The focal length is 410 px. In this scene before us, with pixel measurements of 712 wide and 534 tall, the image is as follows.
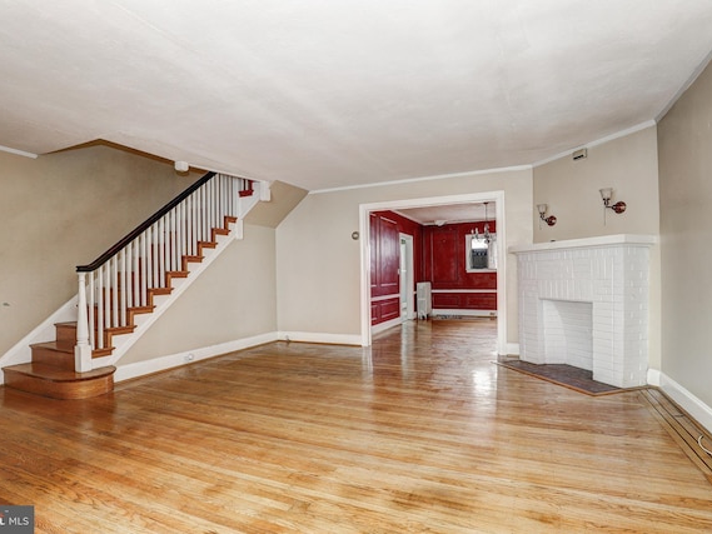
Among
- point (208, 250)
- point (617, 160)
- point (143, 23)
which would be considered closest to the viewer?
point (143, 23)

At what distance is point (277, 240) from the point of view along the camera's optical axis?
6915 mm

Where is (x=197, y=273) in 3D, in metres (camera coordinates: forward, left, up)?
(5.36, 2.12, -0.08)

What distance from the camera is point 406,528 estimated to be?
1.81 m

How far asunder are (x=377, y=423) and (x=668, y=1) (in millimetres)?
3090

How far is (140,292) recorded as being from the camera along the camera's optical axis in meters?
4.92

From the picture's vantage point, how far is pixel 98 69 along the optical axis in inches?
101

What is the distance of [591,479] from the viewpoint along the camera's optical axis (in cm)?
223

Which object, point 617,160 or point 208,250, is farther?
point 208,250

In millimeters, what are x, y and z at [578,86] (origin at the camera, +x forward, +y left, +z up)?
(3050, -1652, 1338)

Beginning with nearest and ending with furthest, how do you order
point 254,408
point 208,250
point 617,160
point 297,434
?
point 297,434
point 254,408
point 617,160
point 208,250

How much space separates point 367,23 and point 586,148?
3378 millimetres

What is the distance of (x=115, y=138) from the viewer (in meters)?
3.85

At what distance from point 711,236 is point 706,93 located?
1.00 meters

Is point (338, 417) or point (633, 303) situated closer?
point (338, 417)

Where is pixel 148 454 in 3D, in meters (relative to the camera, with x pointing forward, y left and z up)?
(2.57, 1.33, -1.20)

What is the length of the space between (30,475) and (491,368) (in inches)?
168

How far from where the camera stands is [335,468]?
7.84 ft

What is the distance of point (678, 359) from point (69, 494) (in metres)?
4.46

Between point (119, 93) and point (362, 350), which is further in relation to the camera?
point (362, 350)

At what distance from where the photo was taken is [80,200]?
16.5 ft

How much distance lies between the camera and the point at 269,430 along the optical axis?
298 cm

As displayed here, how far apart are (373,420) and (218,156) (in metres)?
3.29
